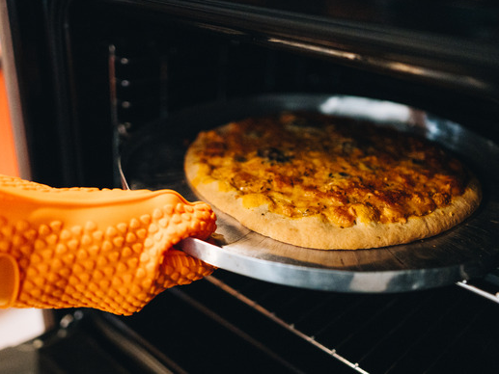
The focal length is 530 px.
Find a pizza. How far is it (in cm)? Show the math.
Location: (329, 181)
Edges: (184, 164), (480, 199)
Span in pixels = √((480 − 184)² + (199 − 164)²) = 298 px
Actual span ≈ 28.6 cm
Distance from the camera = focal length × actual span ÷ span in pixels = 530 × 28.6 ÷ 298 = 50.9 cm
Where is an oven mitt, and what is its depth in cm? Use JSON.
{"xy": [52, 243], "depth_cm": 38.5}
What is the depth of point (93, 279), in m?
0.39
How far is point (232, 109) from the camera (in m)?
0.70
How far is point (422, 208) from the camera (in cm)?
46.4
